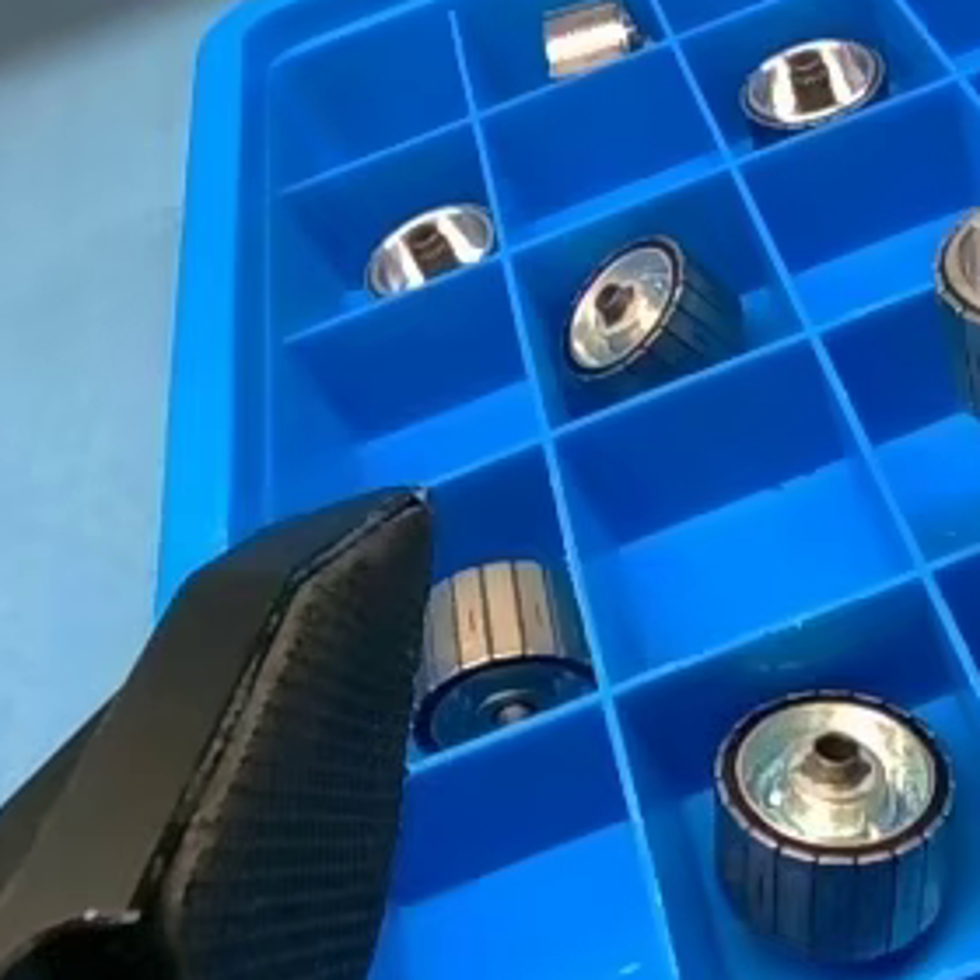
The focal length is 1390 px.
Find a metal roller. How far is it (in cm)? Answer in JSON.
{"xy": [831, 775], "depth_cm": 20.0}
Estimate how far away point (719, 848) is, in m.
0.21
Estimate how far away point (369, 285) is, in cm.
32.7
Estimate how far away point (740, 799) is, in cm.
19.9
